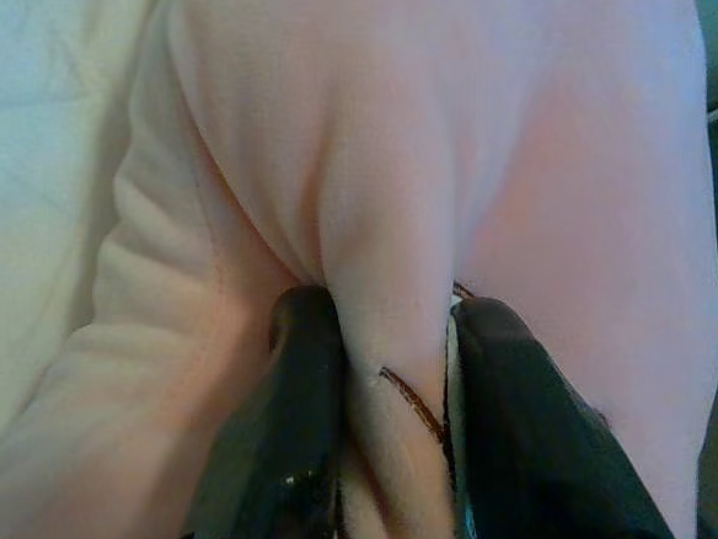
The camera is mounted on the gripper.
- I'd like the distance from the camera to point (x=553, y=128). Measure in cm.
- Maybe 12.0 centimetres.
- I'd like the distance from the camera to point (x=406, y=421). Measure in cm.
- Maybe 7.1 centimetres.
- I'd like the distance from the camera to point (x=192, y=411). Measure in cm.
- Maybe 10.0 centimetres.
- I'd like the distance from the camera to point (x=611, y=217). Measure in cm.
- Maybe 12.2 centimetres.
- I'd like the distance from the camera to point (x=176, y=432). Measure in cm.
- Maybe 9.8 centimetres.
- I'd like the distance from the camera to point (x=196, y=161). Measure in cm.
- Maybe 10.5 centimetres.
